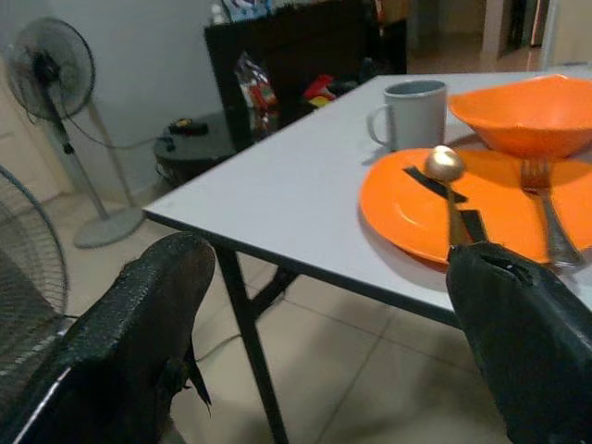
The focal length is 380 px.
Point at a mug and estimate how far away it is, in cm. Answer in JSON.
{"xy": [413, 105], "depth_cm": 46.7}
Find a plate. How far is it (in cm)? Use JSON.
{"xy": [408, 215], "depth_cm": 38.3}
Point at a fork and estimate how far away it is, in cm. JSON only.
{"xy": [535, 170], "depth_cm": 39.0}
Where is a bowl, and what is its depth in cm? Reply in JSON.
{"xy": [539, 116], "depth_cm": 49.5}
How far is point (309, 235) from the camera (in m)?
0.391
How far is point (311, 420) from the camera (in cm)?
91.2
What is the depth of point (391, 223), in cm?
36.4
